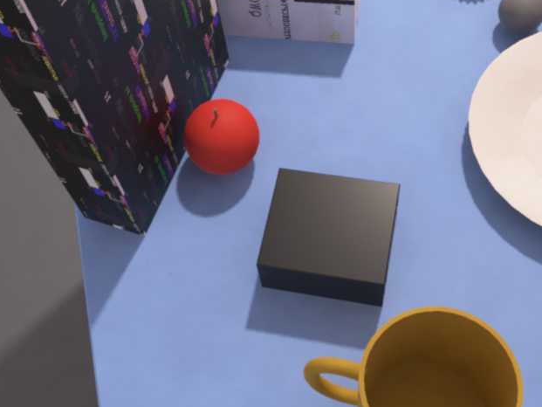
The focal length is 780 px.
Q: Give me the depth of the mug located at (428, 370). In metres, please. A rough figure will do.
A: 0.55
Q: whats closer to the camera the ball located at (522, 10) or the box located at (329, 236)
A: box
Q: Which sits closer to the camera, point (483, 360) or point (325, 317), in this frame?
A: point (483, 360)
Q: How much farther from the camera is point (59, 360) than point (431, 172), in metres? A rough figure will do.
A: 0.93
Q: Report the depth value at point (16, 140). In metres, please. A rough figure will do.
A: 1.83
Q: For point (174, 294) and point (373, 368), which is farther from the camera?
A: point (174, 294)
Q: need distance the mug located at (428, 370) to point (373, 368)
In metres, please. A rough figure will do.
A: 0.07
